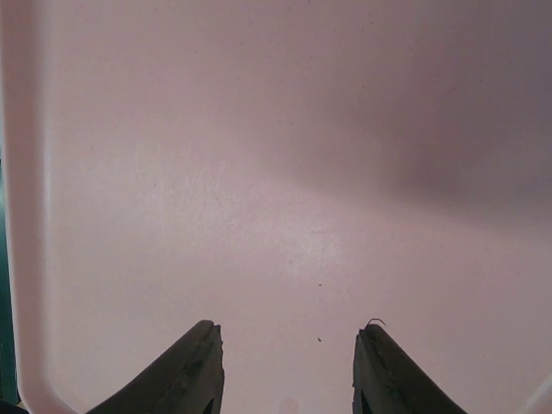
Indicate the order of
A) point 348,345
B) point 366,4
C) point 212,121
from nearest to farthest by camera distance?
point 366,4
point 212,121
point 348,345

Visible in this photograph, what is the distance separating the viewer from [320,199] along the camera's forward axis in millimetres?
131

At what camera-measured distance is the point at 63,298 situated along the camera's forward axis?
0.181 meters

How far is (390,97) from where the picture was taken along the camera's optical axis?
4.44 inches

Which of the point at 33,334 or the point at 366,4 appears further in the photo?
the point at 33,334

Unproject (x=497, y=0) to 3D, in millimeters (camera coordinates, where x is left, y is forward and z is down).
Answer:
(-57, 97, -53)

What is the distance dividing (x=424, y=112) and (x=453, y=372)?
0.100 m

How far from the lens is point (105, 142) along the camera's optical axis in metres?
0.142

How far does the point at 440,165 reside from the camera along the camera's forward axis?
11.7cm

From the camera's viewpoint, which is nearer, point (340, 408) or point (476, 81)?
point (476, 81)

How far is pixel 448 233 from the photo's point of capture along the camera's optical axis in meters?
0.125

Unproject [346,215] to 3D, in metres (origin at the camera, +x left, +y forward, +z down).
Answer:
(-0.024, 0.131, 0.003)

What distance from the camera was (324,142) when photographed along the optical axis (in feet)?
0.403

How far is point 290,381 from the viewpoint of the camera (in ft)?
0.550

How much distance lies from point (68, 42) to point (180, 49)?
0.131ft

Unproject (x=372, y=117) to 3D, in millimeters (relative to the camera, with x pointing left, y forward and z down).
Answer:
(-29, 116, -27)

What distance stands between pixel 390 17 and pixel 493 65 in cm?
3.1

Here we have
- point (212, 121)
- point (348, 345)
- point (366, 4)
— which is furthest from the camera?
point (348, 345)

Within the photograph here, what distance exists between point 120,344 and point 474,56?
184 millimetres

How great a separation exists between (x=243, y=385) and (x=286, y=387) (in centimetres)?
2.0

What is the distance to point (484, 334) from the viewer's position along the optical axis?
0.136m

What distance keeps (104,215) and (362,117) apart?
106 millimetres

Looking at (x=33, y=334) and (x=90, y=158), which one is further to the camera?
(x=33, y=334)
